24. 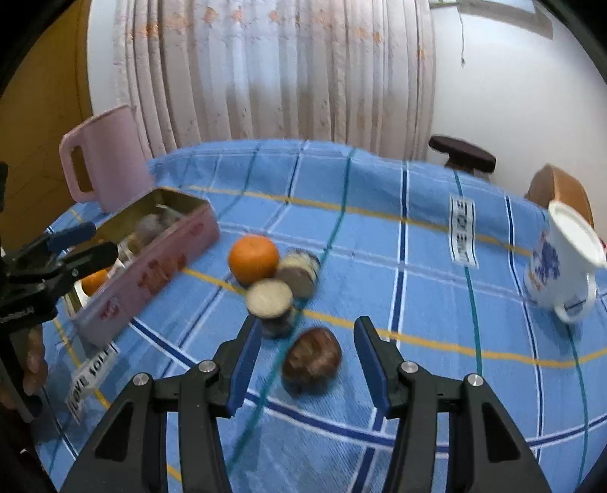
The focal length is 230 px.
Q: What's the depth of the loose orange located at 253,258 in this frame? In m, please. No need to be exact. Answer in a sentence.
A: The camera is 0.19 metres from the loose orange located at 253,258.
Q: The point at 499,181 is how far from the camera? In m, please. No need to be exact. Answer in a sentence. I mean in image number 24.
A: The depth is 1.55 metres.
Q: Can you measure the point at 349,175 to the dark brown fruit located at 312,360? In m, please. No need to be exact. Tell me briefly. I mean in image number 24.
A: About 0.24 metres, straight-line.
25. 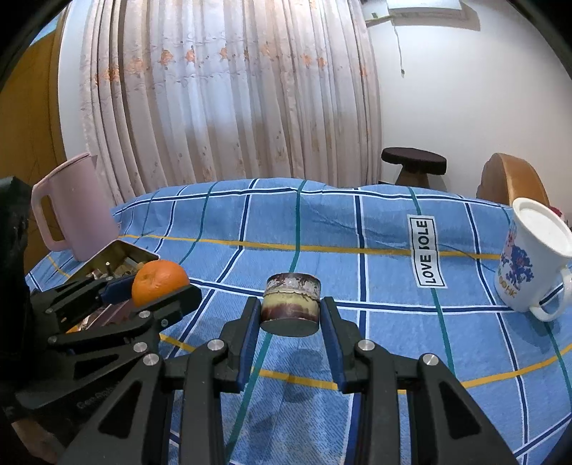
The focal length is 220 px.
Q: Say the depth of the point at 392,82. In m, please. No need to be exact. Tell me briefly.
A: About 1.59 metres from the camera.
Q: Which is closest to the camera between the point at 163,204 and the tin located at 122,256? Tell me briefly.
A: the tin located at 122,256
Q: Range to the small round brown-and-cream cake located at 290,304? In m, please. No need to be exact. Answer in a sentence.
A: Its depth is about 0.11 metres.
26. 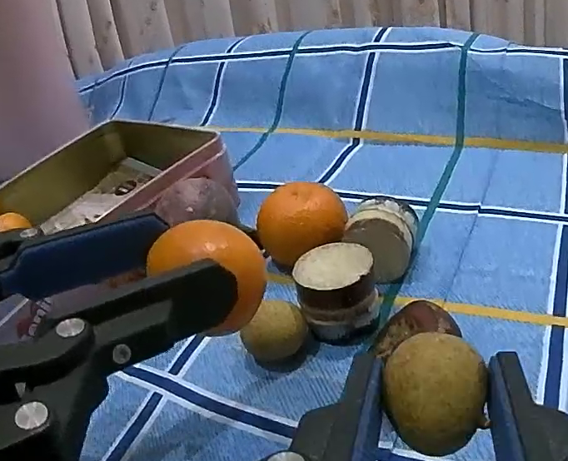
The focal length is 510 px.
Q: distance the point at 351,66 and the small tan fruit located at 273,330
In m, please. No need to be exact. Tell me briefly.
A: Just about 0.26 metres.
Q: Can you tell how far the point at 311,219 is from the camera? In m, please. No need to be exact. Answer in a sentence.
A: I'd estimate 0.25 metres.
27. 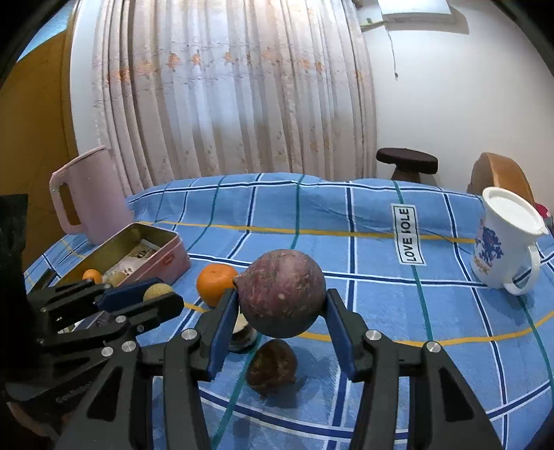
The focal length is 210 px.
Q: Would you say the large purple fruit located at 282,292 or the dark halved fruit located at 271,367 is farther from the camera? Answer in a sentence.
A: The dark halved fruit sits farther back.
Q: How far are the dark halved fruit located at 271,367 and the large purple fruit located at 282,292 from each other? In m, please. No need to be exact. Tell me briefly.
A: 0.07 metres
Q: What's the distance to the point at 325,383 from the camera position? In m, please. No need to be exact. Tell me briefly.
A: 0.13 metres or so.
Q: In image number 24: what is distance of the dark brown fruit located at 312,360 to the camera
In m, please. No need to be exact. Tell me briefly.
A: Roughly 0.13 metres.
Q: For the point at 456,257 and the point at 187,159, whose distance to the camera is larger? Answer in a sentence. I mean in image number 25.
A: The point at 187,159 is the farther one.
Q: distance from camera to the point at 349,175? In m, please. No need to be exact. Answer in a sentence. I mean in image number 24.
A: That's 0.29 metres.
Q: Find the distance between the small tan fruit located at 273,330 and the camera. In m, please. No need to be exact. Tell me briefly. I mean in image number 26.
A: Looks like 0.20 metres.
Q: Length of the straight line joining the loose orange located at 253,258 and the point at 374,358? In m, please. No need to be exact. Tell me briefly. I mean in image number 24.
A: 0.14 metres or so.
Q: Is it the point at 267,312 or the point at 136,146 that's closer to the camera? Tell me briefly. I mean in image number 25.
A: The point at 267,312.
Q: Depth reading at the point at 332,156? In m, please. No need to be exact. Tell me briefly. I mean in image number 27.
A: 1.75 metres.
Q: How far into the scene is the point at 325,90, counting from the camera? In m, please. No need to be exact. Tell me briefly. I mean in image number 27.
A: Estimated at 1.41 metres.
